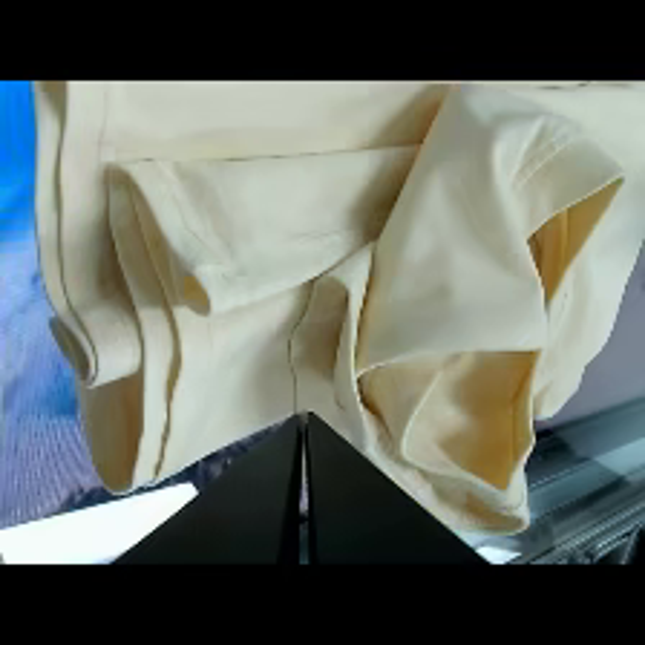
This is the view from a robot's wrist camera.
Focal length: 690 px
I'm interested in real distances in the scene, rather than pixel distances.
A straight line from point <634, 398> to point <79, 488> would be 49.9 cm long.
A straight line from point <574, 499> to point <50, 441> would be 47.9 cm long.
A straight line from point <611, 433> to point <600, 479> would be 4.5 cm long.
